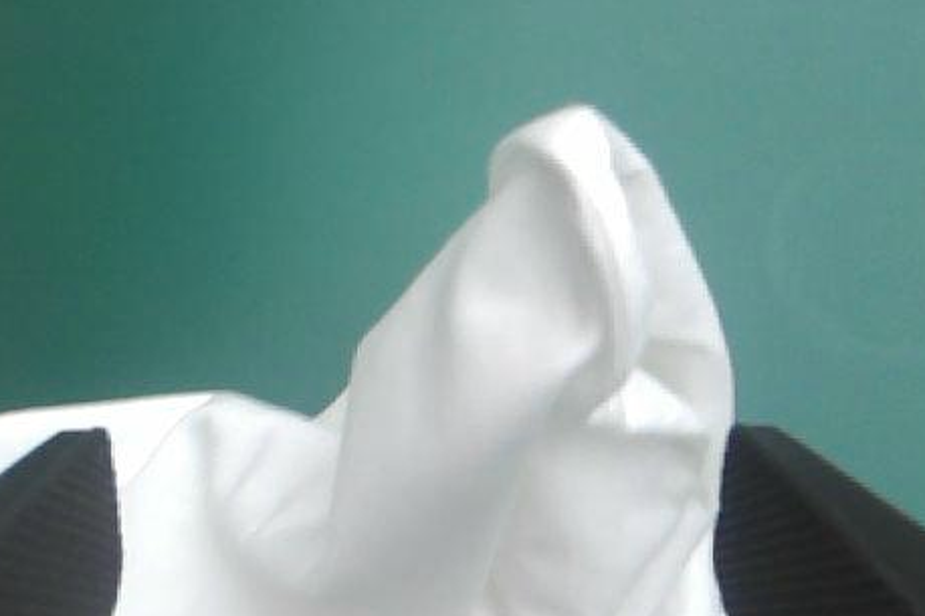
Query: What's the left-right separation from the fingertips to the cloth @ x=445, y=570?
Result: Right: 0.9 cm
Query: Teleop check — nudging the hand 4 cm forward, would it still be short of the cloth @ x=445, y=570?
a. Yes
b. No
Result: a
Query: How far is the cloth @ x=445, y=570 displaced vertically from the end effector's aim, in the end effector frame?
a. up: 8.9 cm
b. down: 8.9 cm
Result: b
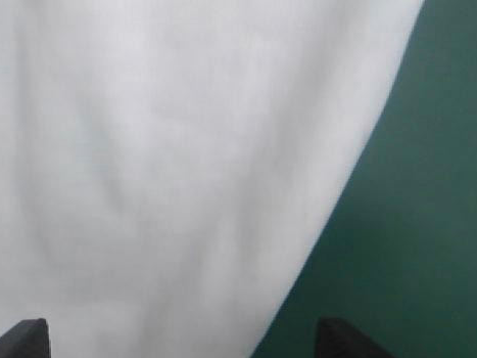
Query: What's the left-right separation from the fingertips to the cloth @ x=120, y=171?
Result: Left: 1.8 cm
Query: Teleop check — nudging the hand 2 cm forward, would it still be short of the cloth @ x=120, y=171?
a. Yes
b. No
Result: a
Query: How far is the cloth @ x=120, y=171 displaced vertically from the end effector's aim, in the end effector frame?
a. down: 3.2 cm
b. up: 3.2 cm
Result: b
